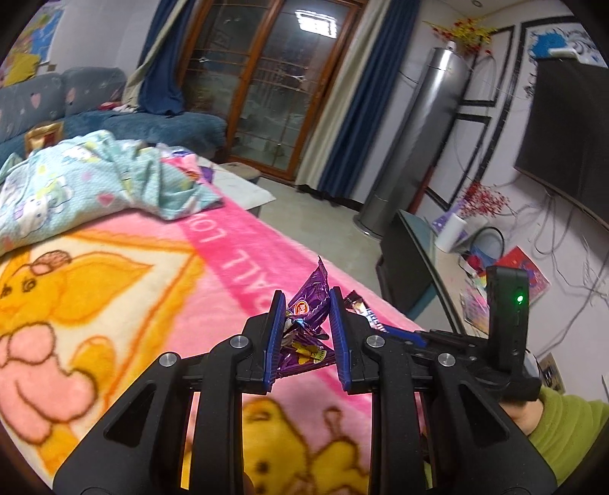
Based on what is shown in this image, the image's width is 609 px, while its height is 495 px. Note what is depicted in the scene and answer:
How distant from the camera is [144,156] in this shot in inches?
13.42

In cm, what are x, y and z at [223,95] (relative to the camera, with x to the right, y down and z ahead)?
(-85.5, -155.1, 202.0)

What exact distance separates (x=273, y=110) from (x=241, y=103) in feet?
1.104

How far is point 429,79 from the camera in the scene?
1.326 metres

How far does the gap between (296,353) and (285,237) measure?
346mm

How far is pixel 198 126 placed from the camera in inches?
61.78

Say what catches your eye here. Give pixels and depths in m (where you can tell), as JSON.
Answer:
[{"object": "blue sofa", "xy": [152, 122], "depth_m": 1.272}, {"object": "pink blanket", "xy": [213, 305], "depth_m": 0.259}, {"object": "TV", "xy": [563, 130]}, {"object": "cluttered stand", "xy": [457, 259], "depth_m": 1.048}, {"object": "light blue cartoon quilt", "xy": [76, 183]}, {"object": "crumpled purple snack wrapper", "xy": [309, 305]}]

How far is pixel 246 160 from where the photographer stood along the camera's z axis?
7.763ft

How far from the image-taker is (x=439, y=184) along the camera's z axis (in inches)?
65.14

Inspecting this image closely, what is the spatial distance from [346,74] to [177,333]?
2.092 m

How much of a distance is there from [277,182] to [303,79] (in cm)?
112.5

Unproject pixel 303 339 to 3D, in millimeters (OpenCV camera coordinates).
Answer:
(0, 46, 106)

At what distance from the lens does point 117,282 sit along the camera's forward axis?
220 mm

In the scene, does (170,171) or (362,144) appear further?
(362,144)

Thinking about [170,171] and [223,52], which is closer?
[170,171]

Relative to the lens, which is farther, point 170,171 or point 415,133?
point 415,133

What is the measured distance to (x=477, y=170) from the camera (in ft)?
3.905

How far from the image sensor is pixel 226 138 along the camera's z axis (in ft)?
7.213
